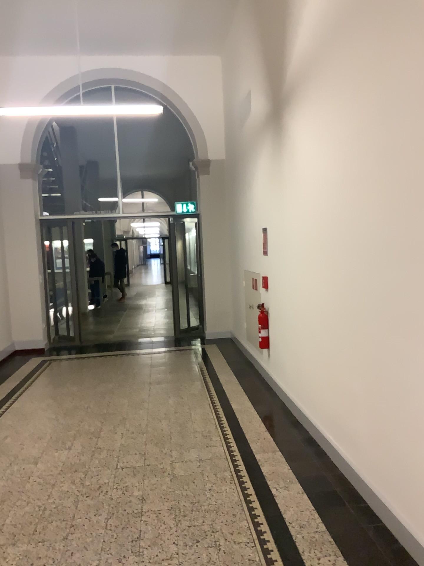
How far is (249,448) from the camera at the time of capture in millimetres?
3566

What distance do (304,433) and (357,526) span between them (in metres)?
1.29

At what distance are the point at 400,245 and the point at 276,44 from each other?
9.32 feet

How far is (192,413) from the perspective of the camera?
4383 millimetres

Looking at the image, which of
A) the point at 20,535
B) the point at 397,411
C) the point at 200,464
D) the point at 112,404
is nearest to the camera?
the point at 397,411

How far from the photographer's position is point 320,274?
3.52 m

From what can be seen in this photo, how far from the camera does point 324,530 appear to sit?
2.55m

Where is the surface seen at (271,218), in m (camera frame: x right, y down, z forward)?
(0.61, -0.58, 4.75)

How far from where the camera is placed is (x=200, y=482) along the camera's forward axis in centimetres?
311

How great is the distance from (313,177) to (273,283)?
1.54m

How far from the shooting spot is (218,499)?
2887mm

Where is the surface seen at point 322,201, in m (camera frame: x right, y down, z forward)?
(0.79, -0.54, 3.37)

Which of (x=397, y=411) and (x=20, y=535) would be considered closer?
(x=397, y=411)

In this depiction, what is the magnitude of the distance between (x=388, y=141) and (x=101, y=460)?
288cm

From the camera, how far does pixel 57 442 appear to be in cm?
385

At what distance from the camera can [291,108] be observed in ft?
13.0

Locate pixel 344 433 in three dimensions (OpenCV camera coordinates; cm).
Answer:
(89, 104, 315)

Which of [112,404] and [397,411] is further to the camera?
[112,404]

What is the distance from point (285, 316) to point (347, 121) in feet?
6.99

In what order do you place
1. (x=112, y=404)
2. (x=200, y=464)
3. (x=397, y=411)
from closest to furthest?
1. (x=397, y=411)
2. (x=200, y=464)
3. (x=112, y=404)

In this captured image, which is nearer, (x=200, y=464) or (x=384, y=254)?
(x=384, y=254)

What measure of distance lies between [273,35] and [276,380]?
11.0 feet

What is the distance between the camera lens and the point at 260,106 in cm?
490
